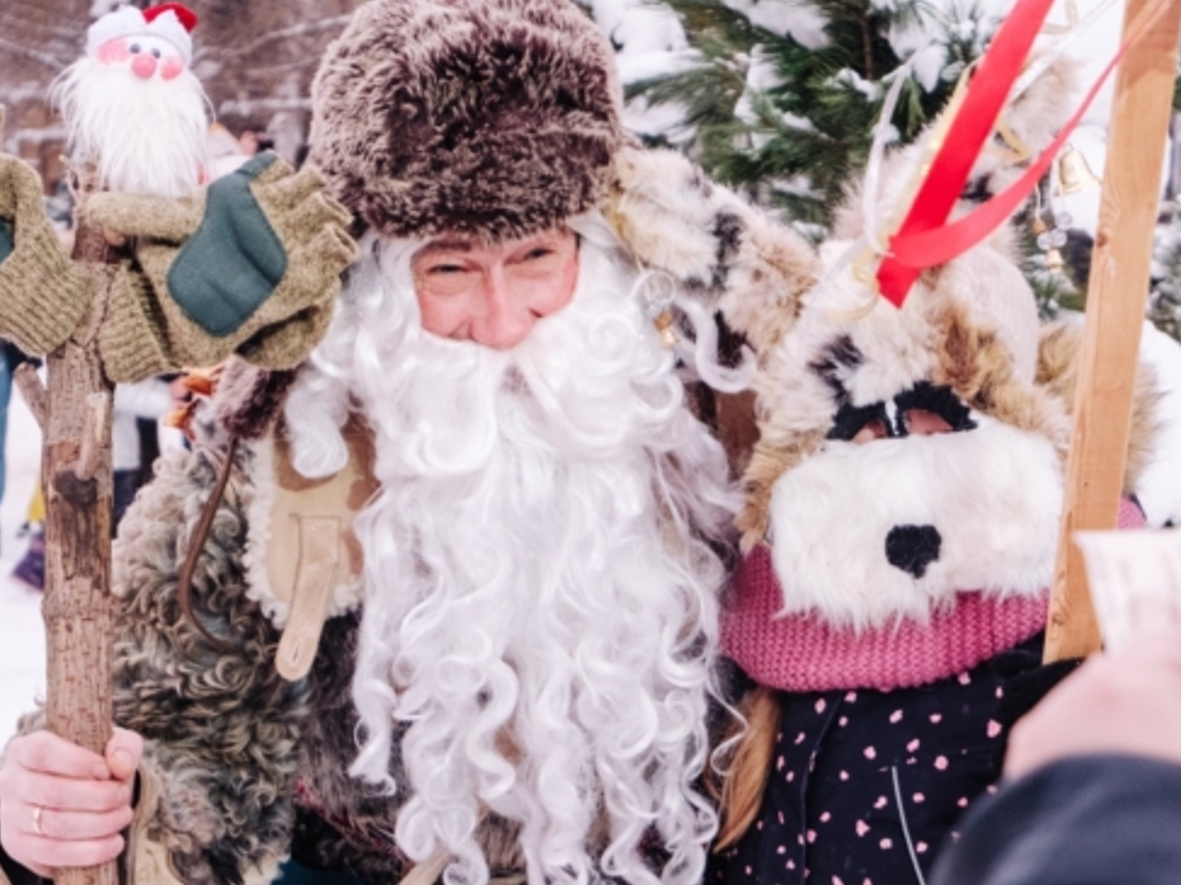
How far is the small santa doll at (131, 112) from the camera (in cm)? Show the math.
Opposite edges: (131, 5), (131, 193)
True size ≈ 18.5 cm
Size in pixels = 193 - 5 = 188 px
Focal length ≈ 1570 px
Depth = focal length × true size / size in pixels = 1570 × 18.5 / 188 = 154.5 cm
